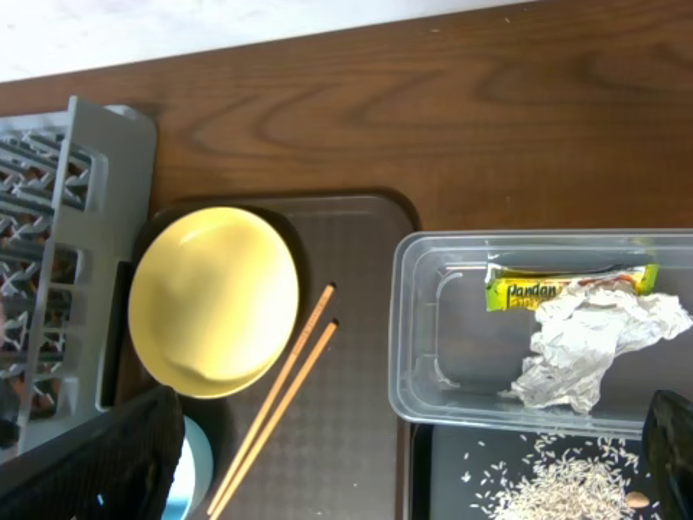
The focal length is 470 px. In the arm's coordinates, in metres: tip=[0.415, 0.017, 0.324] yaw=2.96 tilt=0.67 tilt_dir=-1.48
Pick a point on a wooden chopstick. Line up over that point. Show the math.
Wooden chopstick: pixel (329, 289)
Where the gripper would land: (487, 377)
Gap right in the image ~ -0.147 m
Gap up in the image ~ 0.081 m
Image right, in the arm's axes = (cos(yaw), sin(yaw)) = (cos(2.96), sin(2.96)) = (-0.984, 0.181)
Image up, in the arm's axes = (-sin(yaw), cos(yaw)) = (-0.181, -0.984)
Move = gap right * image right + gap up * image up = -0.147 * (-0.984, 0.181) + 0.081 * (-0.181, -0.984) = (0.130, -0.106) m
New position = tip + move = (0.415, 0.017) + (0.130, -0.106) = (0.545, -0.089) m
Length of the move = sqrt(0.130**2 + (-0.106)**2) = 0.168 m
Lined up already (within 0.02 m)? 0.168 >= 0.02, so no
